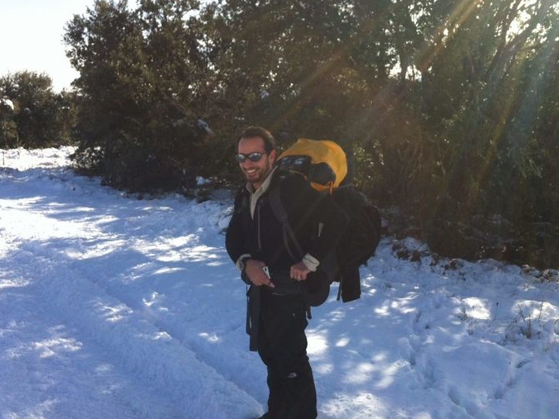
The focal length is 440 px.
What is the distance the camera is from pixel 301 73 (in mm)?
8643

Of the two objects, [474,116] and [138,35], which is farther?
[138,35]

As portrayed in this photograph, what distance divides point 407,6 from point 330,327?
5.32 meters

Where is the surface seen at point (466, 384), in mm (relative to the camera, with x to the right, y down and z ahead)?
(1644, 1538, 3963)

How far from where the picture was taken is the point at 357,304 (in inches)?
235

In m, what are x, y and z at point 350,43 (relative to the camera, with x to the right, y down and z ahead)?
(1.25, -2.94, 7.76)

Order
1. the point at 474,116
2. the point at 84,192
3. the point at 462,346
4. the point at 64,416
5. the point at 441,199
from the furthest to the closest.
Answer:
the point at 84,192, the point at 441,199, the point at 474,116, the point at 462,346, the point at 64,416

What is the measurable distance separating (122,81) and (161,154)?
2468 mm

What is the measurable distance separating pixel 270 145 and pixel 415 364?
111 inches

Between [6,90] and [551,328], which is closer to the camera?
[551,328]

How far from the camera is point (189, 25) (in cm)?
1469

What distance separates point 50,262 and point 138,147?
7.77m

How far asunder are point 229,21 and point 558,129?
6.45 m

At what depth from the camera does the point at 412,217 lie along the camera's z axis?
899cm

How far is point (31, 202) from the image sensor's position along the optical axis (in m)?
11.6

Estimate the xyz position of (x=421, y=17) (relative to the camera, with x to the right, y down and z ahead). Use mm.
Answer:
(2301, -3116, 7139)

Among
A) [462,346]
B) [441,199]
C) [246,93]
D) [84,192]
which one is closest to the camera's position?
[462,346]

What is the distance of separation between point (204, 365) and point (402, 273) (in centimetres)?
439

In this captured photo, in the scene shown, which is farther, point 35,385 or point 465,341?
point 465,341

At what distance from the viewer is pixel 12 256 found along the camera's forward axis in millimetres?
6782

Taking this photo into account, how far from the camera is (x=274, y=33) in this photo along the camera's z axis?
335 inches

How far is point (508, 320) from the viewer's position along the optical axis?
5.49 meters

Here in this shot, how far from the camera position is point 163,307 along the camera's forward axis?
5.32 metres
